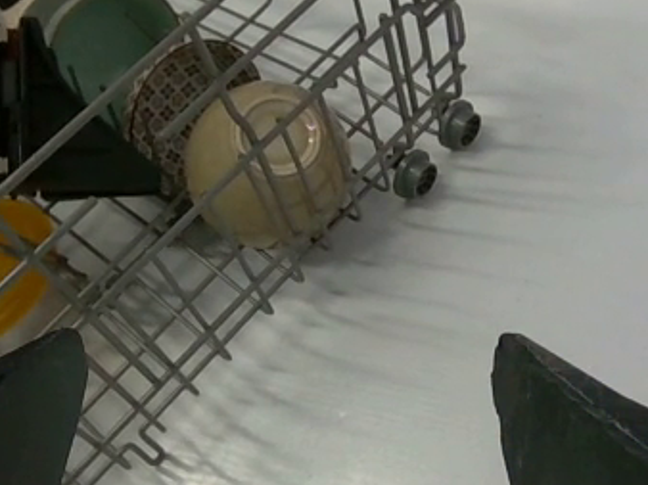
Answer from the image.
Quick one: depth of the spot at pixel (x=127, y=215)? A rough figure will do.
58 centimeters

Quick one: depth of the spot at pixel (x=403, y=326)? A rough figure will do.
49 centimeters

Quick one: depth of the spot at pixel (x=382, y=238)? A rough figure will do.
53 centimeters

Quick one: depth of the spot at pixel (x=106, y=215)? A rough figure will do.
59 centimeters

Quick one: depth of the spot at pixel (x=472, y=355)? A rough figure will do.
47 centimeters

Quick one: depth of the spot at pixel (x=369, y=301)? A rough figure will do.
51 centimeters

